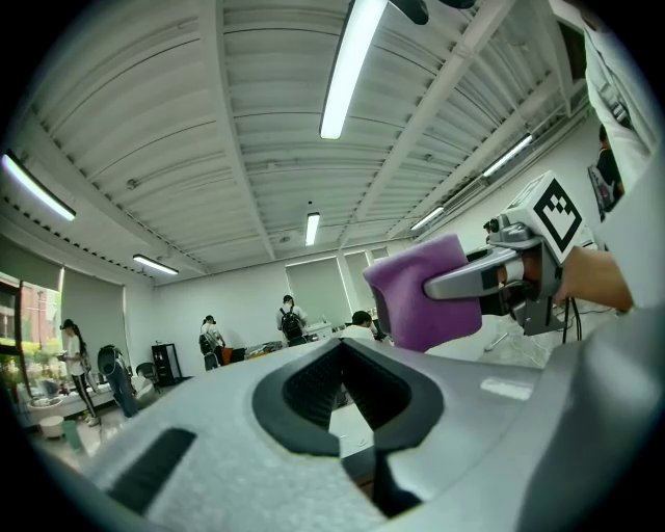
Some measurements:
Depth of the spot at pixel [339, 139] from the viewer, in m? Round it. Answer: 1.52
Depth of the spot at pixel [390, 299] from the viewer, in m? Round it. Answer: 0.19
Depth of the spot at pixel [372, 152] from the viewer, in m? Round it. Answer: 1.80
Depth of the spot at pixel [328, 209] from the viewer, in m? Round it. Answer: 2.88
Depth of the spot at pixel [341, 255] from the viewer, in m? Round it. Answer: 4.76
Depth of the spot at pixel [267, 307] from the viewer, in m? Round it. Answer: 3.80
